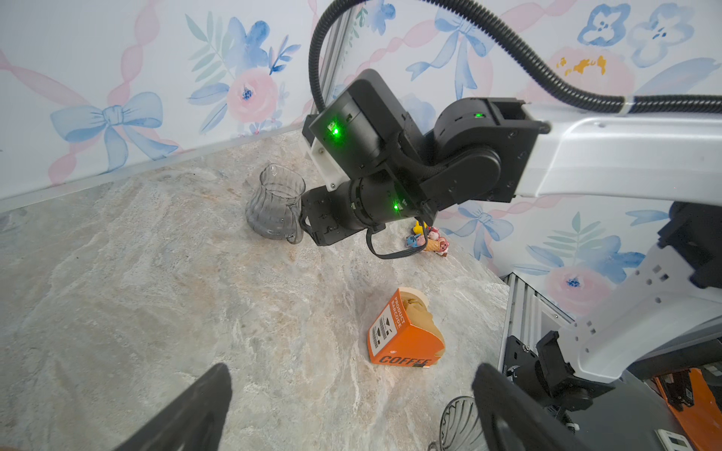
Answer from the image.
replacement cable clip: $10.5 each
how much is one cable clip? One cable clip costs $10.5.
Estimate the camera's range to the spot at pixel (170, 140). The camera is 19.8in from the spot at pixel (170, 140).
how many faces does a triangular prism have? A triangular prism has five faces.
How far apart, point to point, are the spot at pixel (495, 285) and the orange box at (406, 343)? About 15.8in apart.
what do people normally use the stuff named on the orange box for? Making a hot drink.
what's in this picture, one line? A robot arm over a stone-look tabletop with glassware and a coffee box, in front of floral-patterned panels.
I'm trying to tell which is farther from the camera, the spot at pixel (264, 326) or the spot at pixel (125, 430). Looks like the spot at pixel (264, 326).
how far away is the orange box at (406, 343) from the camera in this shot The orange box at (406, 343) sits about 14.0in away.
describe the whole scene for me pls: A black and white robot arm with green lights reaches over a marbled beige surface. On the surface are clear ribbed glassware, an orange box labelled COFFEE and a small colourful item near the back. The panels behind are printed with pink and blue flowers, ribbons and bows.
